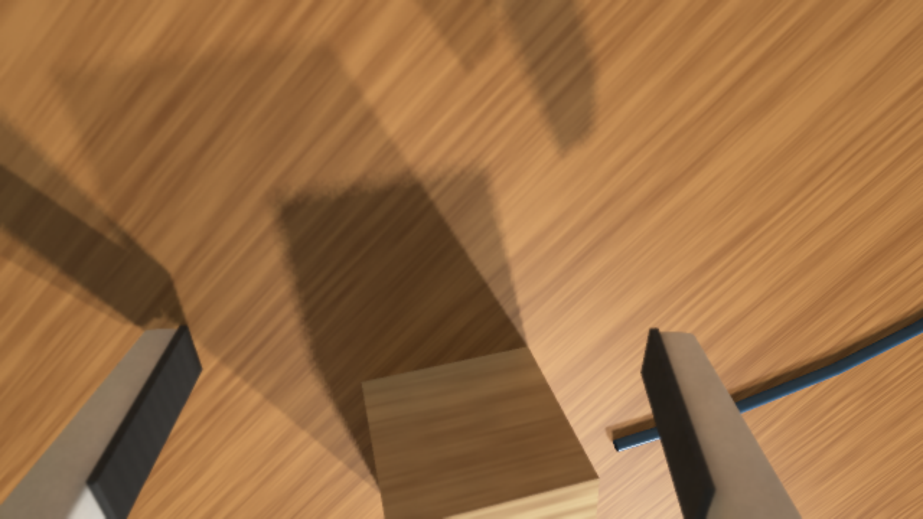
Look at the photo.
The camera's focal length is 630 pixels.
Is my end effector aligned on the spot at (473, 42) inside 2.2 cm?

No

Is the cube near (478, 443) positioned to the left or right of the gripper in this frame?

Right

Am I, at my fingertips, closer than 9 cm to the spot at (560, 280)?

Yes

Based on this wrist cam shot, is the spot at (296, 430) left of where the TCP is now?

Yes

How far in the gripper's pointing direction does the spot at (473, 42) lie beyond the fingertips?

Around 2.1 cm

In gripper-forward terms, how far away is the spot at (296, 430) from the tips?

Around 0.7 cm

